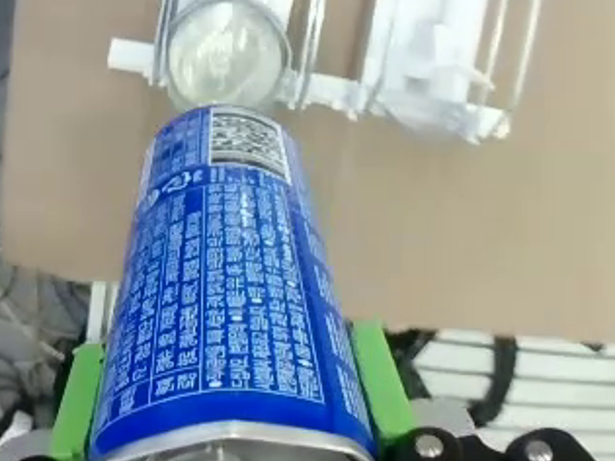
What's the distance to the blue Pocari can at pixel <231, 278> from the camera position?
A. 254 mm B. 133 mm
B. 133 mm
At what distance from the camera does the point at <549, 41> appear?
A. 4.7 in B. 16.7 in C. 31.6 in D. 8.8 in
B. 16.7 in
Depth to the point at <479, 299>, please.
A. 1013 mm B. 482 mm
B. 482 mm
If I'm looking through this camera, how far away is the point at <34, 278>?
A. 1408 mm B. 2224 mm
A. 1408 mm
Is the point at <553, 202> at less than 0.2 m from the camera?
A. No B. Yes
A. No
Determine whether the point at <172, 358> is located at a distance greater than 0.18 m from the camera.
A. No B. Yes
A. No
